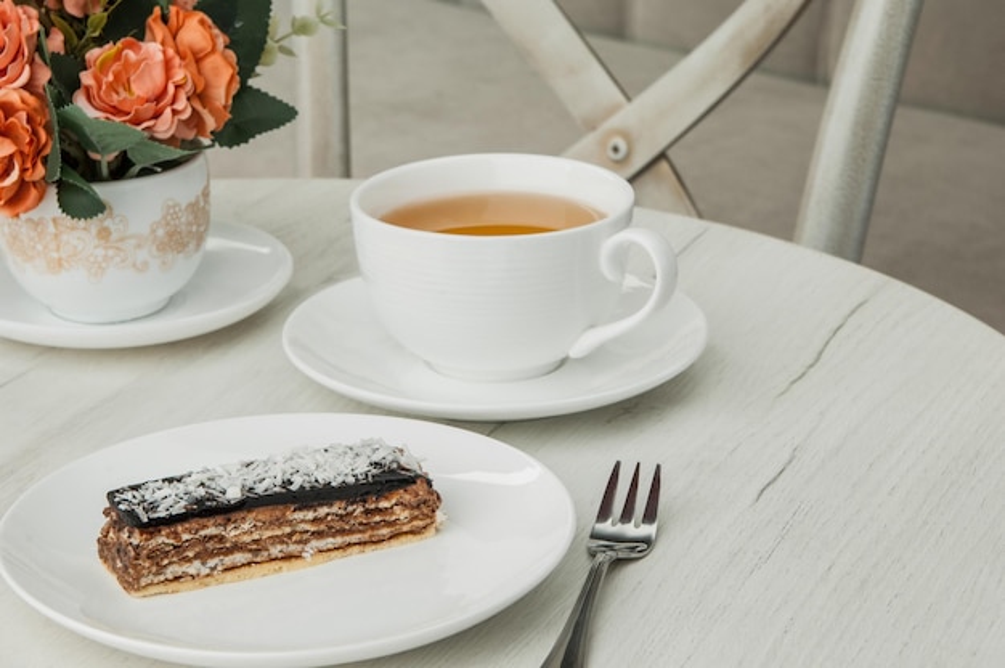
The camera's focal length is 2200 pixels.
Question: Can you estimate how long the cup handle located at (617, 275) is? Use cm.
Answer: approx. 5.1 cm

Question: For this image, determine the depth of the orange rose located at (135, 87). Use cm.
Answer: approx. 78.1 cm

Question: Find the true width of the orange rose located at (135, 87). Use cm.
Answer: approx. 4.1 cm

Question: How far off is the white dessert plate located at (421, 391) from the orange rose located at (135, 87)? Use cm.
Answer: approx. 14.8 cm

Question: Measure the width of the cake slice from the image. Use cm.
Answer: approx. 3.4 cm

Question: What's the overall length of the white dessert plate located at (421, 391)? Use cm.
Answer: approx. 14.4 cm

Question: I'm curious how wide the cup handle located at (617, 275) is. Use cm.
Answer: approx. 2.6 cm

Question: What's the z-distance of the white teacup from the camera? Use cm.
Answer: approx. 75.7 cm

